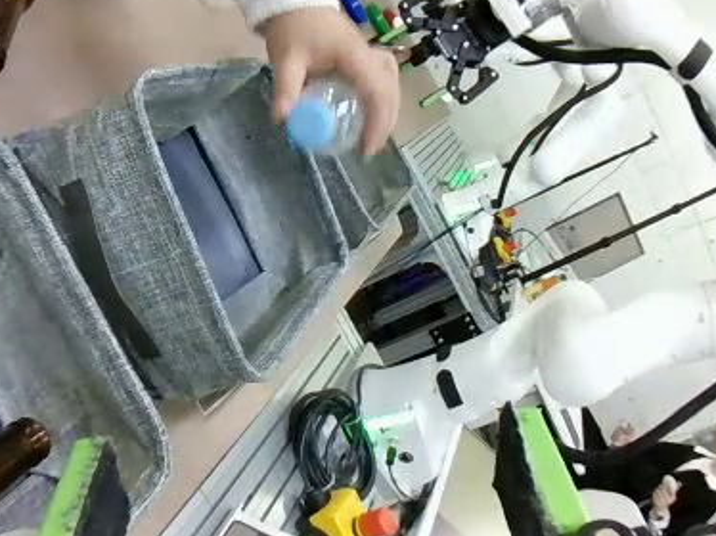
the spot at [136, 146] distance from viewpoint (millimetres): 399
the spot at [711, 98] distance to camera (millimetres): 769
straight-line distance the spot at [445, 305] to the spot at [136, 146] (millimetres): 2312
